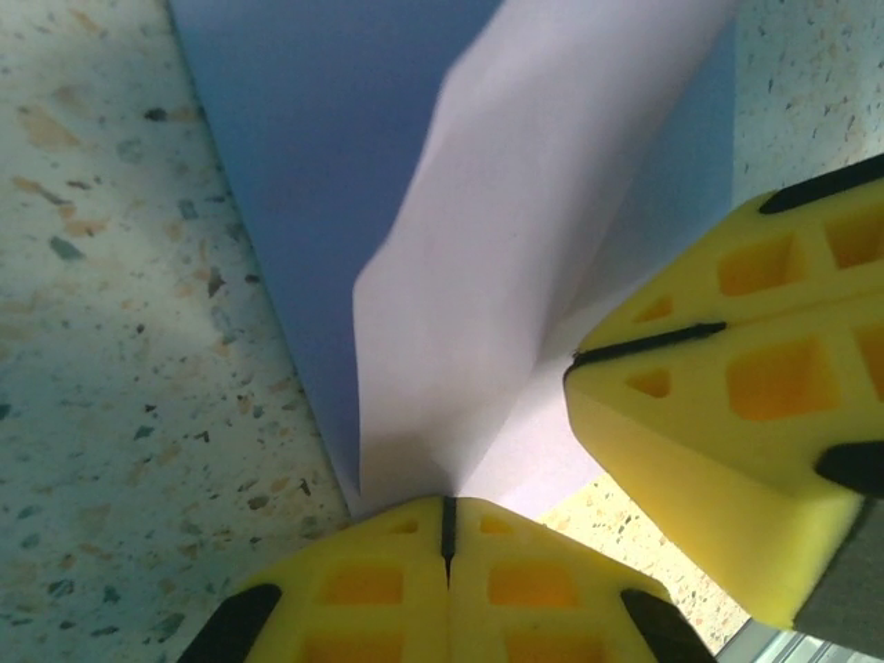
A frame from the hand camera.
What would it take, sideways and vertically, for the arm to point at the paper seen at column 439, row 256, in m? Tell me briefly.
Move 0.00 m left and 0.05 m up.
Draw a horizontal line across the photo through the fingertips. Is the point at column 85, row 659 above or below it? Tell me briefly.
The point at column 85, row 659 appears below the fingertips in the photo.
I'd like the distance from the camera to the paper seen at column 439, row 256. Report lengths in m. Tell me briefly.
About 0.08 m.
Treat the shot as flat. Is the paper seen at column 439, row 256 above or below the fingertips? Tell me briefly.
The paper seen at column 439, row 256 appears above the fingertips in the shot.
